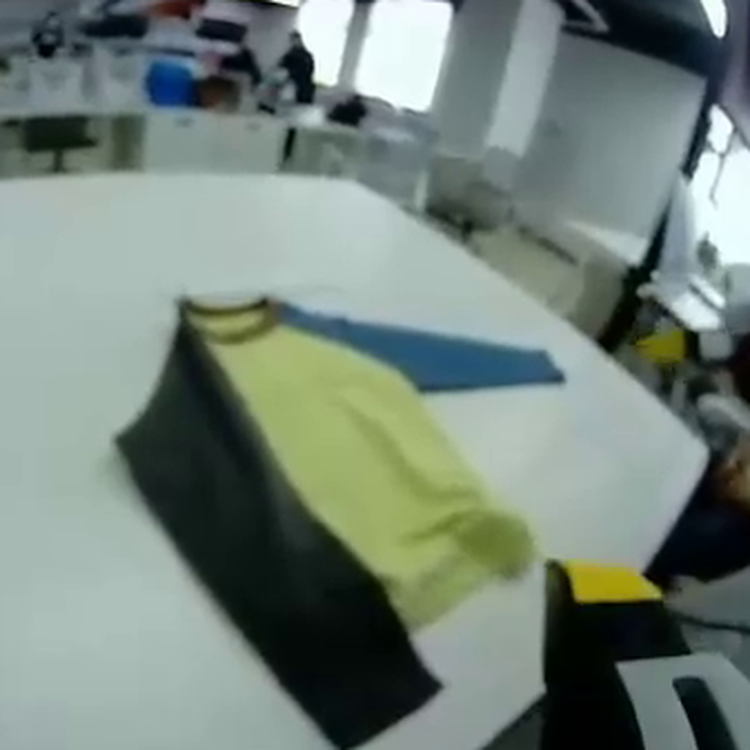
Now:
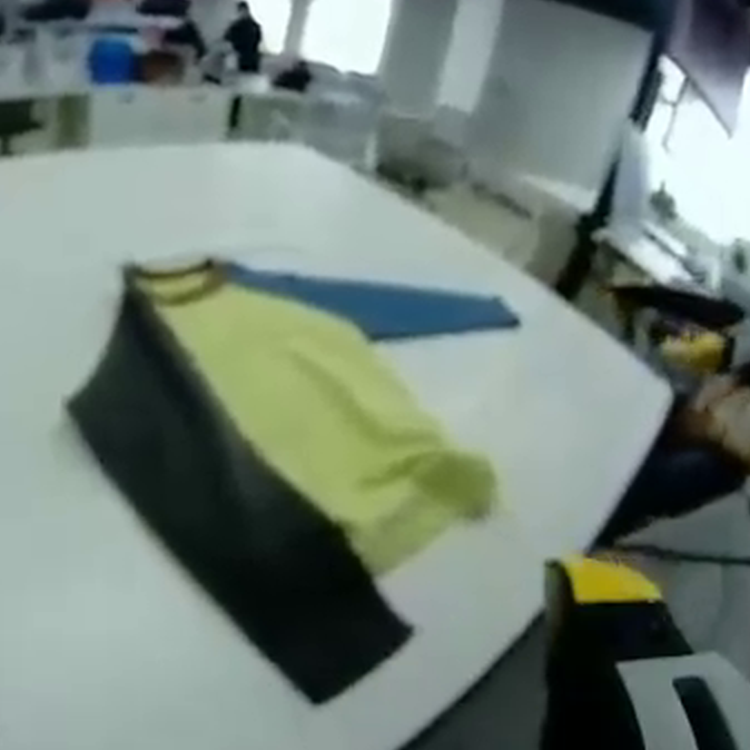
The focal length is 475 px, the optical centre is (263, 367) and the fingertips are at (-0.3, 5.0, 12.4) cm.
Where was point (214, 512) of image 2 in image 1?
[260, 562]
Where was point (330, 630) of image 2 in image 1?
[362, 683]
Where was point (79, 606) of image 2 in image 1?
[114, 642]
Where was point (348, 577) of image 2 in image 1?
[385, 632]
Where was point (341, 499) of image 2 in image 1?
[384, 554]
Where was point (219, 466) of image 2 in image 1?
[267, 514]
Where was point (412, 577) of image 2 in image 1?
[446, 633]
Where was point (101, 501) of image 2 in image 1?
[145, 541]
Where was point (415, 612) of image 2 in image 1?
[446, 667]
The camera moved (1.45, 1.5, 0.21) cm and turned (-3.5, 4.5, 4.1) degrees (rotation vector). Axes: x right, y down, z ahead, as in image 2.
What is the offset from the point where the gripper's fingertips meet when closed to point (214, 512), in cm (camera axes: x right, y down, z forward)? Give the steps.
In image 1: (260, 562)
Lens distortion: small
Without the rotation = (260, 562) rotated by (3.5, -4.5, -4.1) degrees = (236, 530)
Parallax in x = 236 - 214 = 22 px
Pixels from centre = 236 - 263 = -27 px
Depth = (focal length * move right - pixels from centre * move ahead) / parallax = (475 * 1.45 - (-27) * 0.21) / 22 = (688.75 - (-5.67)) / 22 = 694.42 / 22 = 31.6 cm
Right of the camera: about -3.4 cm
Down from the camera: about 10.1 cm
Offset = (right, down, depth) - fingertips = (-3.4, 10.1, 31.6) - (-0.3, 5.0, 12.4) = (-3.1, 5.1, 19.2) cm
Would the fingertips close on that exact spot? no
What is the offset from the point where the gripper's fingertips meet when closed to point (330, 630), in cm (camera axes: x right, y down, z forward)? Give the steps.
In image 1: (362, 683)
Lens distortion: too large to triangulate
Depth: about 26.6 cm
Right of the camera: about 4.3 cm
Down from the camera: about 16.7 cm
Offset = (right, down, depth) - fingertips = (4.3, 16.7, 26.6) - (-0.3, 5.0, 12.4) = (4.6, 11.7, 14.2) cm
Would the fingertips close on that exact spot? no
